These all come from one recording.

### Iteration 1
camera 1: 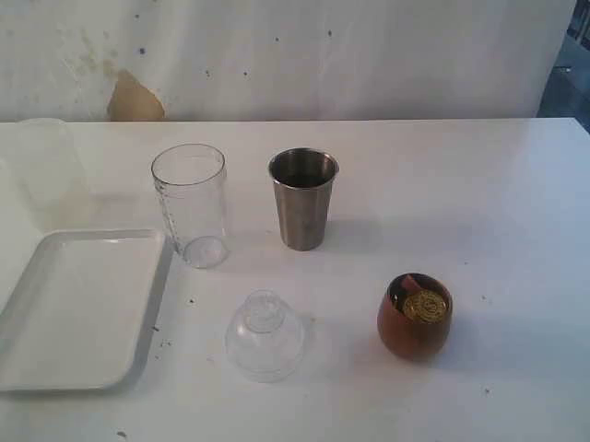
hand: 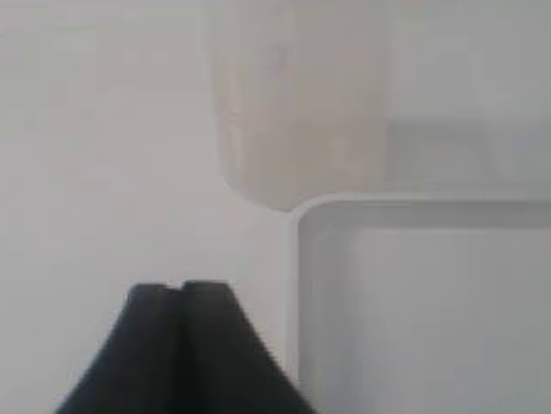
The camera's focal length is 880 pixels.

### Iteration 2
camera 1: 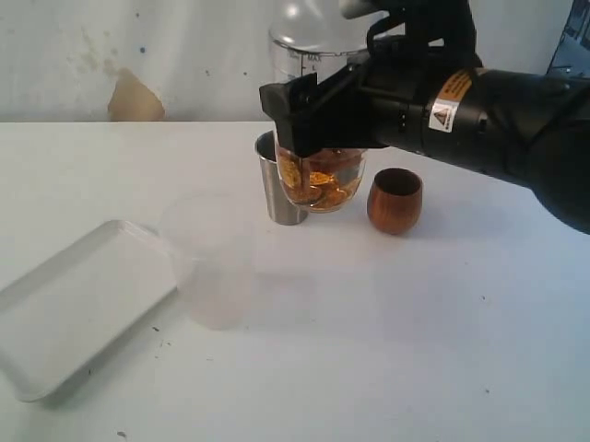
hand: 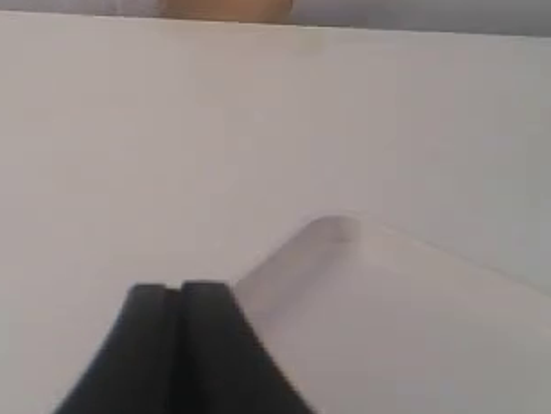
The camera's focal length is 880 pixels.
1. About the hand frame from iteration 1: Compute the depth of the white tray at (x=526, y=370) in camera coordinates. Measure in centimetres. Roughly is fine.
About 37 centimeters.
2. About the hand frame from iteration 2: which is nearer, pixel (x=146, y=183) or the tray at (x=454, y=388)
Looks like the tray at (x=454, y=388).
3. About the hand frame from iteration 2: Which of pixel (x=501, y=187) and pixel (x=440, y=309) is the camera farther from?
Pixel (x=501, y=187), I'd say.
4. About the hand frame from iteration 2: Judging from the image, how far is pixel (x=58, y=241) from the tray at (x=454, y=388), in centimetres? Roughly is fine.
Looks like 20 centimeters.
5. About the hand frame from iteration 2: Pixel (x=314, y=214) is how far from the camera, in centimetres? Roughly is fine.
50 centimeters.
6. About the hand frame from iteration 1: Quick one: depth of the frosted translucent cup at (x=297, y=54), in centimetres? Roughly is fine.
Estimated at 40 centimeters.
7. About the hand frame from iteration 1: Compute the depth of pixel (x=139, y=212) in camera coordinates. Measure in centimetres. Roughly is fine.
Looks like 46 centimeters.
